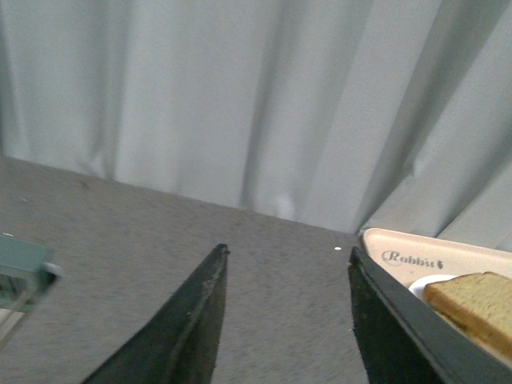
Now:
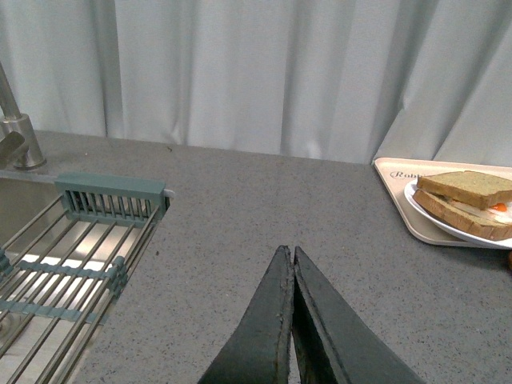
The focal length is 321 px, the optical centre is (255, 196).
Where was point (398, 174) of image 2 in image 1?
[392, 255]
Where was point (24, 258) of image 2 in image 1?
out of view
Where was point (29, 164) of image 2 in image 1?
out of view
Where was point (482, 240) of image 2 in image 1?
out of view
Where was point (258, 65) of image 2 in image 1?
[218, 86]
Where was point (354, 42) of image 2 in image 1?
[359, 75]
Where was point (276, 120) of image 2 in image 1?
[237, 164]
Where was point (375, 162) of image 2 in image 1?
[364, 232]
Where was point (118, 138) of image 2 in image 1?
[14, 157]
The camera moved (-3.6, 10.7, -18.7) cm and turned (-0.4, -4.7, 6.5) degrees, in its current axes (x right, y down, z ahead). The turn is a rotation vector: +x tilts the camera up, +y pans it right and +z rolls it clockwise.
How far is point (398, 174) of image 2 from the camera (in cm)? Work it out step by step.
In image 1: (392, 255)
Lens distortion: small
With the camera's turn undone = (392, 255) rotated by (0.4, 4.7, -6.5) degrees = (430, 237)
Disparity in y = 237 - 174 = 63 px
Pixels from centre = 237 - 196 = 41 px
Depth = (focal length × move down - pixels from centre × move ahead) / disparity = (321 × 10.7 - 41 × (-18.7)) / 63 = (3434.7 - (-766.7)) / 63 = 4201.4 / 63 = 66.7 cm
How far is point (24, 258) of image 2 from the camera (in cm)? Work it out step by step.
In image 1: out of view, so can't triangulate
Depth by eye ≈ 46.5 cm
